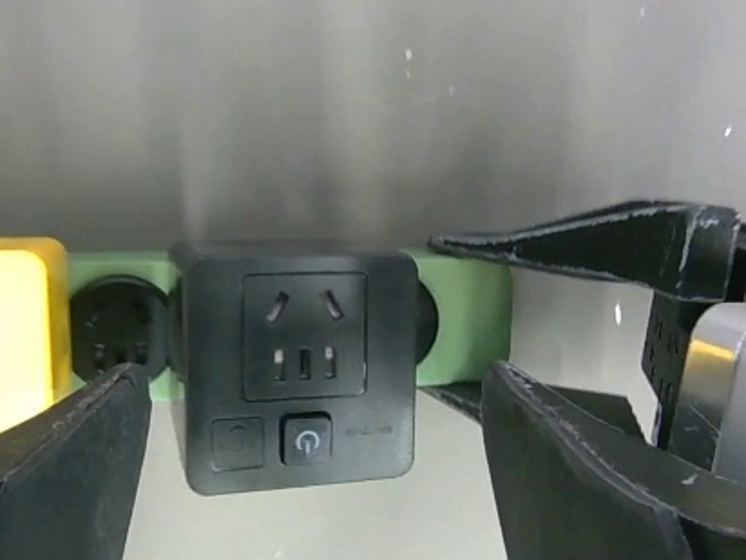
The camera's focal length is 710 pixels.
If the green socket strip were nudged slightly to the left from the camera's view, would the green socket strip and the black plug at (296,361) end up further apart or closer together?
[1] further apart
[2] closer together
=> 2
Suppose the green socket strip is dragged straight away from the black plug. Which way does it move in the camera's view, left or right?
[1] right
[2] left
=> 1
